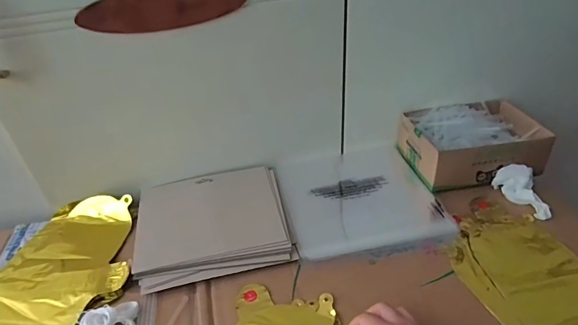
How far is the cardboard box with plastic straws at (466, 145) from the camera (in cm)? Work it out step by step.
Edges: (401, 156), (554, 134)
Actual span ≈ 24.1 cm
Span in pixels = √((554 - 401)² + (156 - 134)²) = 155 px
Focal length ≈ 400 px
Depth = focal length × actual span / span in pixels = 400 × 24.1 / 155 = 62.2 cm
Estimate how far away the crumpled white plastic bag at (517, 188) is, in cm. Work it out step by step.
Edges: (492, 179), (551, 217)
Actual span ≈ 9.7 cm
Span in pixels = √((551 - 492)² + (217 - 179)²) = 70 px
Depth = focal length × actual span / span in pixels = 400 × 9.7 / 70 = 55.4 cm
